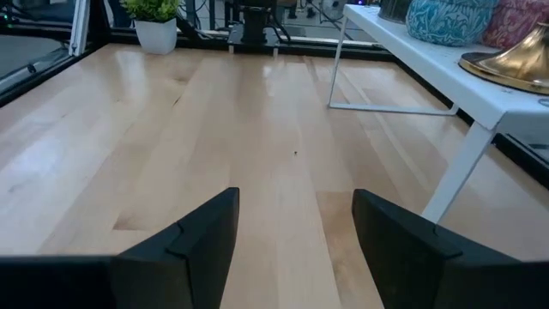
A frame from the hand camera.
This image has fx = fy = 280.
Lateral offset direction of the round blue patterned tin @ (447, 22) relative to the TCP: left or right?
right
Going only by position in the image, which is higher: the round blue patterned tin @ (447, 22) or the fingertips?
the round blue patterned tin @ (447, 22)
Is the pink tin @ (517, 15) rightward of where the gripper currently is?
yes
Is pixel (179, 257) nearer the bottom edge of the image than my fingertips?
yes
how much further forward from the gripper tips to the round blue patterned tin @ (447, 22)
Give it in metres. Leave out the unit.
0.142
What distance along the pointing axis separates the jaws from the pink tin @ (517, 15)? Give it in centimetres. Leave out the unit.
14.4
